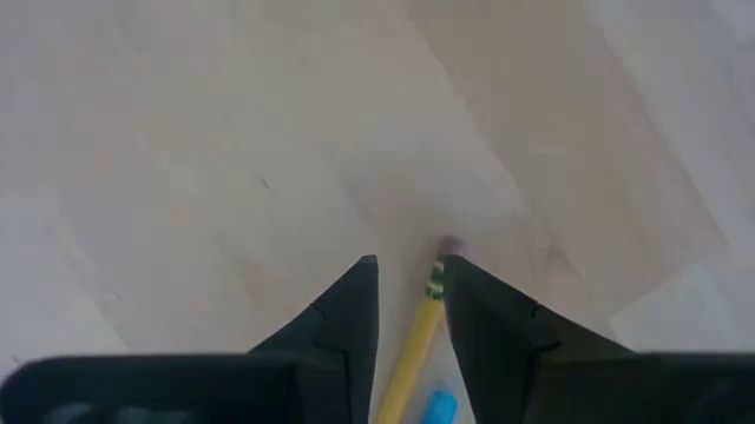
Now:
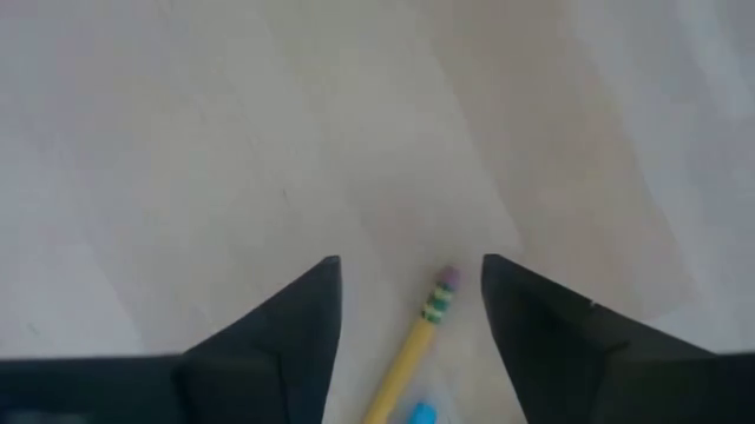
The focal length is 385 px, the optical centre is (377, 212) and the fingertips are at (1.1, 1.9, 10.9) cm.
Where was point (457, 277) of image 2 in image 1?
[459, 248]
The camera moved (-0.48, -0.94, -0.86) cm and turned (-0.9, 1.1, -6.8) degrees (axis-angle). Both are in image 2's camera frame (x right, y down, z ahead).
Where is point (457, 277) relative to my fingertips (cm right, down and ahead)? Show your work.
In image 1: (459, 248)
Lens distortion: small
Without the rotation = (459, 248) rotated by (0.9, -1.1, 6.8) degrees = (447, 251)
Disparity in y = 251 - 277 = -26 px
Pixels from centre = 251 - 212 = 39 px
Depth = (focal length · move down - pixels from centre · move ahead) / disparity = (385 · (-0.94) - 39 · (-0.86)) / (-26) = (-361.9 - (-33.54)) / (-26) = -328.36 / (-26) = 12.6 cm
Right of the camera = (x - centre x) · depth / focal length = (457 - 377) · 12.6 / 385 = 2.6 cm
Down from the camera = (y - centre y) · depth / focal length = (277 - 212) · 12.6 / 385 = 2.1 cm
From the fingertips = (right, down, depth) - fingertips = (2.6, 2.1, 12.6) - (1.1, 1.9, 10.9) = (1.5, 0.2, 1.7) cm
Between the fingers? maybe
